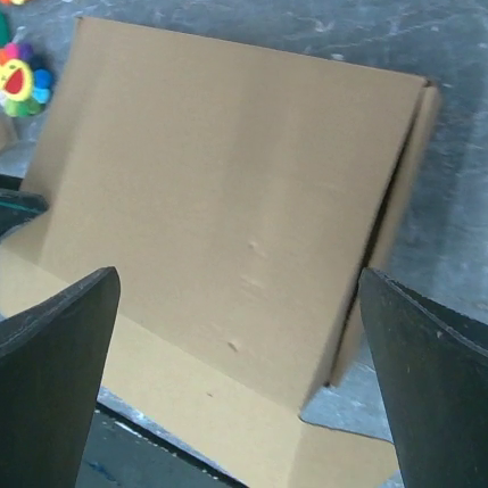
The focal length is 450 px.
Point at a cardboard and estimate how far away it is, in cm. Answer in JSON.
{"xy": [218, 170], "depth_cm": 25.9}
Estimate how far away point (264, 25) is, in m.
0.328
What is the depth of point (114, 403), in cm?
43.4
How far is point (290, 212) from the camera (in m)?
0.237
